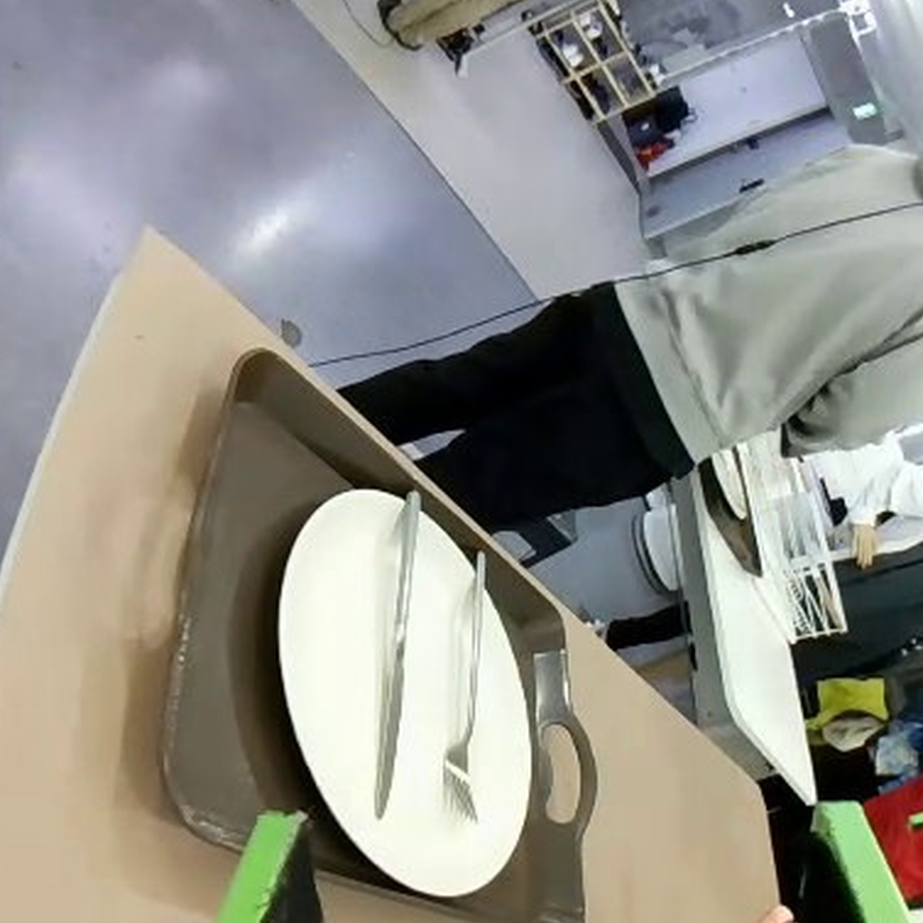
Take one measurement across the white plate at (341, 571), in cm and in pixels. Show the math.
Actual span ≈ 25.1 cm
Edges: (353, 490), (454, 894)
Span in the image = √((454 − 353)² + (894 − 490)²) = 416 px
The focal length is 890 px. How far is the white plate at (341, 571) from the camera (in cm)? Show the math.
Depth = focal length × actual span / span in the image = 890 × 25.1 / 416 = 53.7 cm
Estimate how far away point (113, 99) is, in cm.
157.3
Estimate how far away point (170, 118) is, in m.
1.744
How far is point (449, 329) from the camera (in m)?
2.767
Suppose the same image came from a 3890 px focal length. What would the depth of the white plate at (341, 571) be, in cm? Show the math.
Depth = focal length × actual span / span in the image = 3890 × 25.1 / 416 = 234.7 cm
